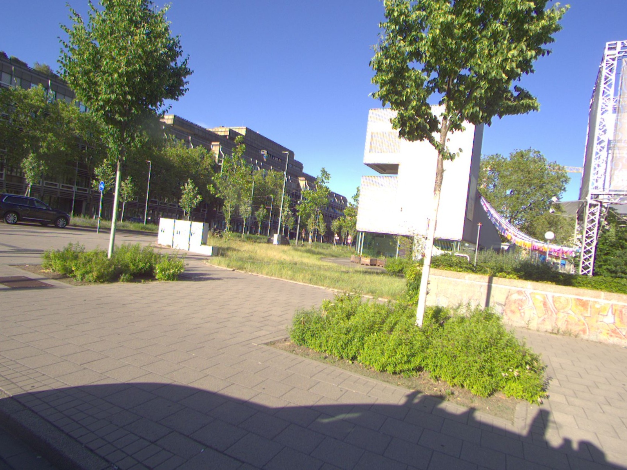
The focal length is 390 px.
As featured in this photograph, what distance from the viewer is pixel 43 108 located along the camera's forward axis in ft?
167

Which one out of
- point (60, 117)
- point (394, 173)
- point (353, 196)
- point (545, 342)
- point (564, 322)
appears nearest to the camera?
point (545, 342)

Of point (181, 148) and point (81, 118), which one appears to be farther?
point (181, 148)

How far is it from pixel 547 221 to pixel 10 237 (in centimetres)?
7146

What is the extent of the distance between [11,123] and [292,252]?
52.6 metres

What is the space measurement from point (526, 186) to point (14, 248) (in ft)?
225

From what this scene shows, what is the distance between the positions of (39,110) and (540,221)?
75.5 m

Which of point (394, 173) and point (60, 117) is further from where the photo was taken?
point (60, 117)

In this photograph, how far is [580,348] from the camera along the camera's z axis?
6479 millimetres

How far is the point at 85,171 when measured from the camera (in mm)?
67451

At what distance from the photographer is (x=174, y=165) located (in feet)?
229

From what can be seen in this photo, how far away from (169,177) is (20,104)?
75.0 feet

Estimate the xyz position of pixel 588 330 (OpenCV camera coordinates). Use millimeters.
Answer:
(5295, 1764, 7289)

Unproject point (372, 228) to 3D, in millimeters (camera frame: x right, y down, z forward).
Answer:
(5424, -594, 35138)

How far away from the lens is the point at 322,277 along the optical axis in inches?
452

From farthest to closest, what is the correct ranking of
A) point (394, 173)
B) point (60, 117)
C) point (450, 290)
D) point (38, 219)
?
point (60, 117) > point (394, 173) > point (38, 219) > point (450, 290)

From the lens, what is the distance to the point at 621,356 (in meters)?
6.21

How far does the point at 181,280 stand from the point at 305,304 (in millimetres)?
3196

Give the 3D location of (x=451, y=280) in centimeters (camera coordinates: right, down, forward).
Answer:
(311, 99, 863)

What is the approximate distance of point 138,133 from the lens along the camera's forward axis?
8998 millimetres

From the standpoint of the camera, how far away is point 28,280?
727cm

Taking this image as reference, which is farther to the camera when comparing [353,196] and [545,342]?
[353,196]

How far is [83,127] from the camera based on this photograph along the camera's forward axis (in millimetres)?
53696
